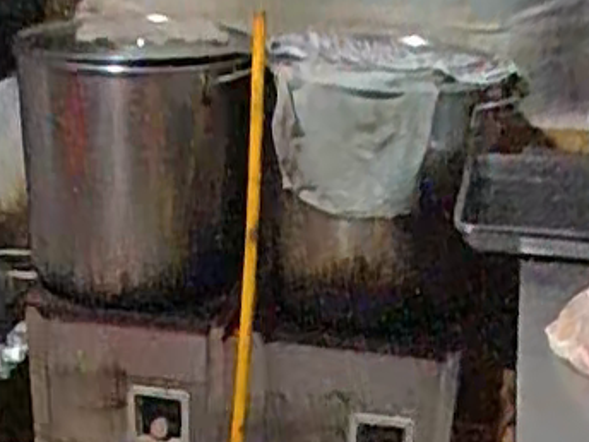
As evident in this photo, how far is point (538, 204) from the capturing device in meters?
2.218

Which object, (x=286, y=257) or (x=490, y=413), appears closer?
(x=490, y=413)

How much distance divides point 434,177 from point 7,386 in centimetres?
128.5

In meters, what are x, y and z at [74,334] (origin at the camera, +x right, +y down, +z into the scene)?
(-0.590, 0.306, 2.647)

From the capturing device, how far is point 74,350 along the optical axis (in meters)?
2.653

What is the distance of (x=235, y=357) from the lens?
8.434ft

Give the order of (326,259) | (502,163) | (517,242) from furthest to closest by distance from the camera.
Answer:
(326,259), (502,163), (517,242)

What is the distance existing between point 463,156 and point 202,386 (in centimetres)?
96.9

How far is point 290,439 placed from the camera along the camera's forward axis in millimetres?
2532

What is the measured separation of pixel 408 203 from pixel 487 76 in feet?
1.651

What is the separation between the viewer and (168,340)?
8.463 feet

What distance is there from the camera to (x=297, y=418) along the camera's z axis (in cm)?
250.0

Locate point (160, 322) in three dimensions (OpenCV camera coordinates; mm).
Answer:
(-362, 274, 2654)

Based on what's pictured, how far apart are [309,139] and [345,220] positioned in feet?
0.778

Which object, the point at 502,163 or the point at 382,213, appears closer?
the point at 502,163

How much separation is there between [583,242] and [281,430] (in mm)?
1006

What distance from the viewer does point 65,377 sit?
8.634ft

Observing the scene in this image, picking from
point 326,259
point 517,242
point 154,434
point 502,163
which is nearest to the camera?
point 517,242

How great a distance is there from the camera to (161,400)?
2.526m

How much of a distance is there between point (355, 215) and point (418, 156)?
250 millimetres

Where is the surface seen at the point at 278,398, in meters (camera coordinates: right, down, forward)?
(-0.042, 0.457, 2.538)

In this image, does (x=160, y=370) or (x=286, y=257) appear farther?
(x=286, y=257)

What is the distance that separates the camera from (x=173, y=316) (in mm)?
2672
